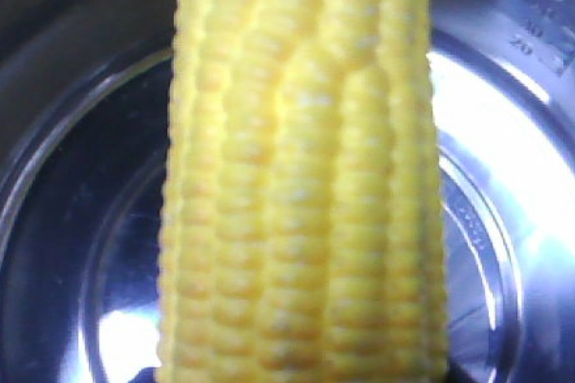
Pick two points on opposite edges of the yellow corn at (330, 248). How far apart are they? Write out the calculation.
True size ~ 4.2 cm
Endpoints: (161, 248), (443, 248)
Size in pixels = 443 - 161 = 282 px
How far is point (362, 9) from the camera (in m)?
0.090
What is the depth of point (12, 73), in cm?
17.1
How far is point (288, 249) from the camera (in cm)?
8.2
